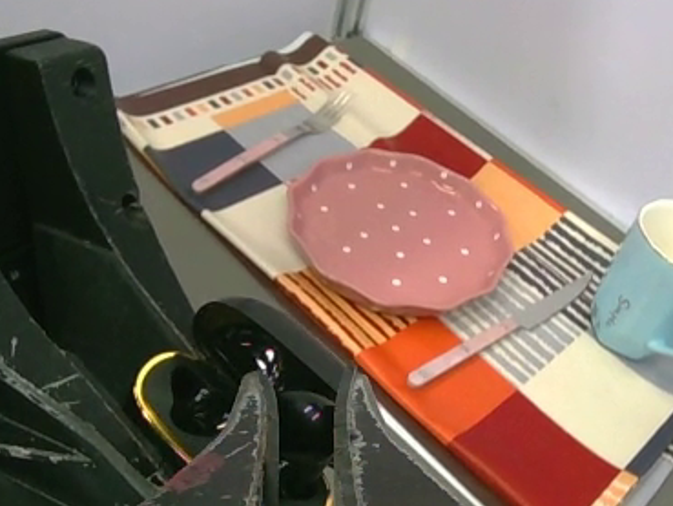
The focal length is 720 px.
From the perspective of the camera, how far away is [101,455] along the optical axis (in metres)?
0.15

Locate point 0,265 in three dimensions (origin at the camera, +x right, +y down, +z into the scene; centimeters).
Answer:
(-8.5, 0.3, 17.9)

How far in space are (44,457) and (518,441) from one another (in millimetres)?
399

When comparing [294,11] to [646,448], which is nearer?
[646,448]

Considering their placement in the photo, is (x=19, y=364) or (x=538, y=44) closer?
(x=19, y=364)

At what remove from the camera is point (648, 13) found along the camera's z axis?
0.65m

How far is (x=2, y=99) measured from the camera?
0.17 m

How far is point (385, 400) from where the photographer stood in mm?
504

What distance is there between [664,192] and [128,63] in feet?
1.80

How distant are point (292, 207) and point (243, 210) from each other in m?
0.05

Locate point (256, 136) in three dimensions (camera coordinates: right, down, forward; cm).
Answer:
(-7.7, -11.2, 69.8)

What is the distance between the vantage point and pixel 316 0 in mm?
864

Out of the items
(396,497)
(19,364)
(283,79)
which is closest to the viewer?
(396,497)

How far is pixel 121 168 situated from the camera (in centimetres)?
18.3

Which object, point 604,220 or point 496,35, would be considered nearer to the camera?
point 604,220

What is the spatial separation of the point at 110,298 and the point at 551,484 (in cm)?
38.1

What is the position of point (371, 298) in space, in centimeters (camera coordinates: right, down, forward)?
(2.6, 3.5, 54.7)

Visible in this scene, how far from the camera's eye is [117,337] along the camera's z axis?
18.4 centimetres

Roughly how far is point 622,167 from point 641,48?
0.12 metres

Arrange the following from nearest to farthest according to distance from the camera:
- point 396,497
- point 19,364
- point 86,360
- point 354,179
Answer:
point 396,497 → point 19,364 → point 86,360 → point 354,179

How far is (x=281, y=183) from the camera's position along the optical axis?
656 millimetres

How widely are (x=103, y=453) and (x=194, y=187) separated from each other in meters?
0.49

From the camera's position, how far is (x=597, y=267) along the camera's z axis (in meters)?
0.65
